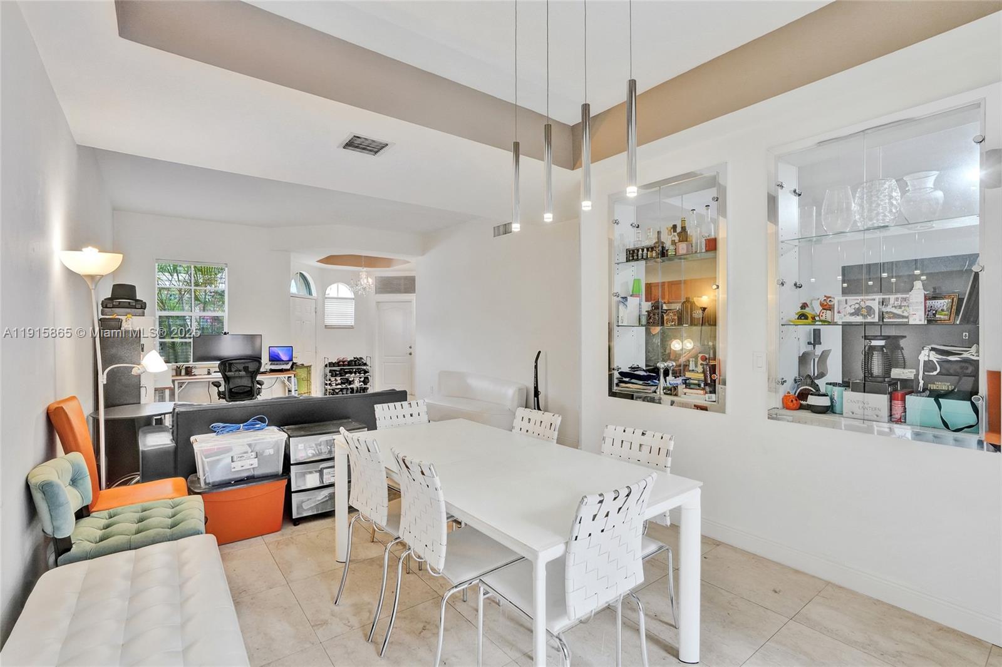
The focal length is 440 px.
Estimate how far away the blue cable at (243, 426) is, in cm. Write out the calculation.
Endpoints: (211, 430), (268, 420)
Real size ≈ 42.3 cm
Apparent size = √((268 - 211)² + (430 - 420)²) = 58 px
Depth = focal length · real size / apparent size = 440 · 42.3 / 58 = 320.9 cm
